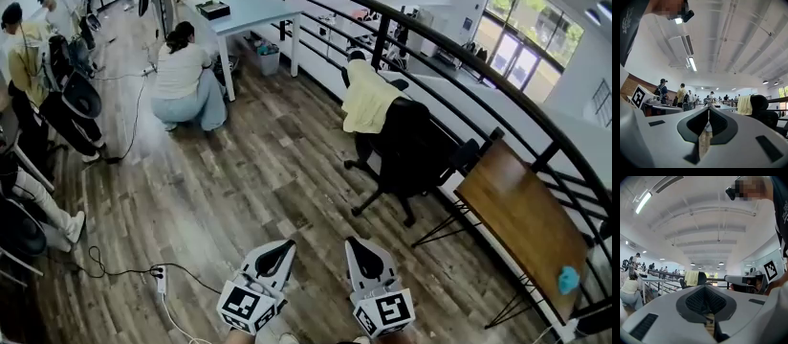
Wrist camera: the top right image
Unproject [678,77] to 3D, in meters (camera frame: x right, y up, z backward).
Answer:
(-2.237, 0.580, -4.159)

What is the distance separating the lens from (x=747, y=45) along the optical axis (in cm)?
153.2

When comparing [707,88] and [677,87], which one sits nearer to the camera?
[677,87]

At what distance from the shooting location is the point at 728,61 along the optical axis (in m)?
3.102

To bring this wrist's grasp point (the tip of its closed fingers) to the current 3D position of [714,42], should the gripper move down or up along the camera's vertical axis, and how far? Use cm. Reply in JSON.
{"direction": "up", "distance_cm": 203.2}

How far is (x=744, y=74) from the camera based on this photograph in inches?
160.29

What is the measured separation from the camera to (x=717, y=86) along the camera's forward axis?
429.5 cm

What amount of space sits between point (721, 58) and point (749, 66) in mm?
2666

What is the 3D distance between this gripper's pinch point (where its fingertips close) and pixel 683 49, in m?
2.340

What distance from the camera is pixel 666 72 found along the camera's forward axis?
2.827 meters

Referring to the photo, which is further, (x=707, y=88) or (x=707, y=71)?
(x=707, y=88)

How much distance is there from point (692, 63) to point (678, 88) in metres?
2.668

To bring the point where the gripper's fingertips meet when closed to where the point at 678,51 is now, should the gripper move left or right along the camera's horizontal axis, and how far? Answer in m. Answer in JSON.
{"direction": "left", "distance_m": 1.128}

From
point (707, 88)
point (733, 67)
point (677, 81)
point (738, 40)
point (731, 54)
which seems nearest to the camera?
point (738, 40)

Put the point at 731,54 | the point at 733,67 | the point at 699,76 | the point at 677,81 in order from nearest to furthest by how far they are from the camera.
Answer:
the point at 731,54, the point at 733,67, the point at 677,81, the point at 699,76

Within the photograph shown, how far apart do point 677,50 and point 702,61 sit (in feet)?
6.104

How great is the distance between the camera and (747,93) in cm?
454.4

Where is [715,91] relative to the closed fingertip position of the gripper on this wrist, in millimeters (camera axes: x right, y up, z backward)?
(1259, -764, -5171)

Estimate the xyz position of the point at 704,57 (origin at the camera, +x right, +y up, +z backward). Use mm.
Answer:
(24, 1692, -2914)

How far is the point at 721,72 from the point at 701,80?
78.96 inches

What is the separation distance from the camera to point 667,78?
291.0 cm

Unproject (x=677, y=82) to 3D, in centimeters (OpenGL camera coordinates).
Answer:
(-228.6, 12.1, -404.2)

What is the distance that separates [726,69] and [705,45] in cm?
289.4

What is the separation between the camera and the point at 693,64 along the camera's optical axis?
2.763 meters

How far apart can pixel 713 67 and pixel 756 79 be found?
514.3 centimetres

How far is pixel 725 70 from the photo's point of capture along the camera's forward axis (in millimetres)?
4130
